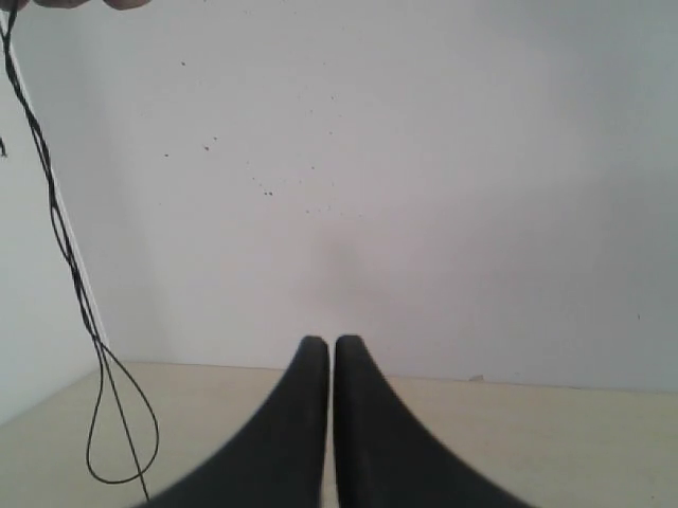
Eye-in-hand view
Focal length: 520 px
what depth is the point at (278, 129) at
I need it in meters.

0.76 m

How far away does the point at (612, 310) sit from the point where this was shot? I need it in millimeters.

661 mm

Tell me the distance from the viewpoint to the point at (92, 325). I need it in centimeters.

104 cm

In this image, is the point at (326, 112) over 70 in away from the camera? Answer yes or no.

No

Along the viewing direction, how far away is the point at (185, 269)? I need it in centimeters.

92 cm

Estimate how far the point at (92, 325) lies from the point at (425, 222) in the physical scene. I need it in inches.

28 in

